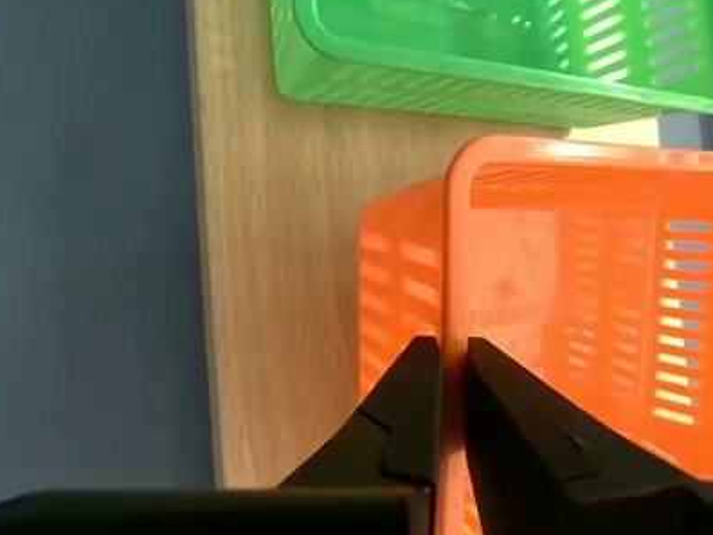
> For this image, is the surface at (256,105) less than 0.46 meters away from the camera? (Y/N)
Y
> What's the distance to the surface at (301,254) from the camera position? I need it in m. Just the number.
0.192
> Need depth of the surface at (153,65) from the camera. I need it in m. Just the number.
0.215
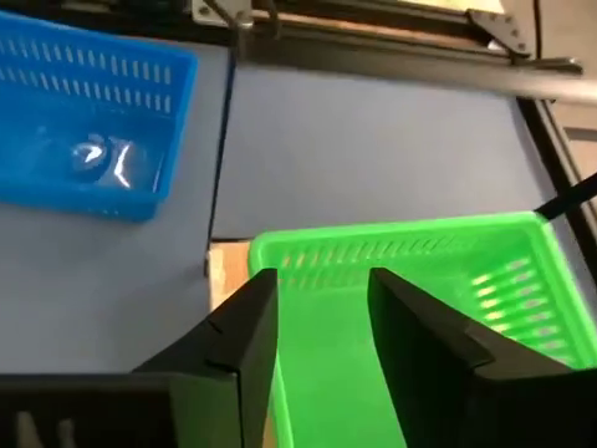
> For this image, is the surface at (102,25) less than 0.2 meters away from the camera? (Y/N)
N
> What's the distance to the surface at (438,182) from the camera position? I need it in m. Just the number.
0.371
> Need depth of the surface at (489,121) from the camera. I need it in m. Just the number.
0.426
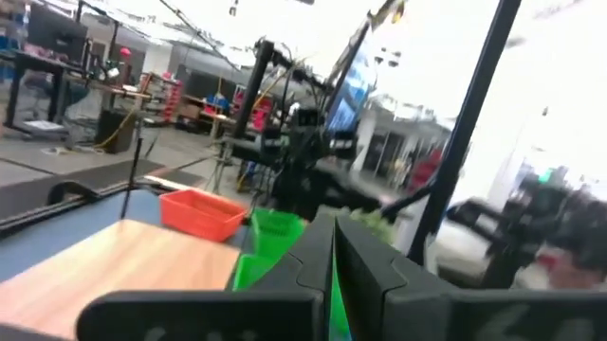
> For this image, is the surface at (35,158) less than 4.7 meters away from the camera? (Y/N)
Y
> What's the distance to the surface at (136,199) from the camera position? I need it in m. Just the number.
0.629
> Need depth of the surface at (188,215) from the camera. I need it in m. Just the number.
0.560
